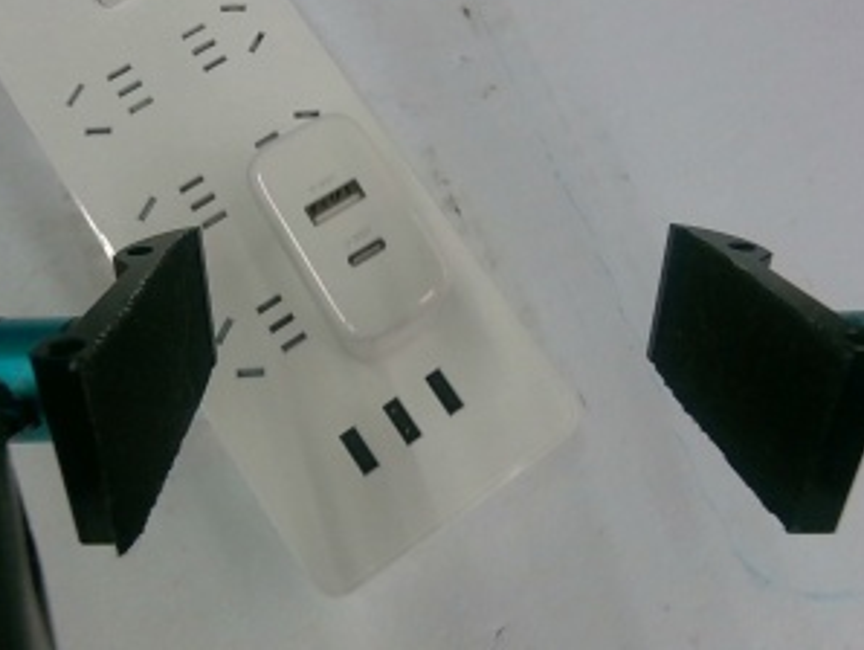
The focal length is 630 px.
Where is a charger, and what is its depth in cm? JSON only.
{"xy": [349, 239], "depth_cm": 17.9}
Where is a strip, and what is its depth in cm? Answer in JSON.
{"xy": [189, 114], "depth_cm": 18.5}
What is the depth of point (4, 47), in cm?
18.7
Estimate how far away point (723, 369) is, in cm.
9.5
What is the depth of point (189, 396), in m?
0.102
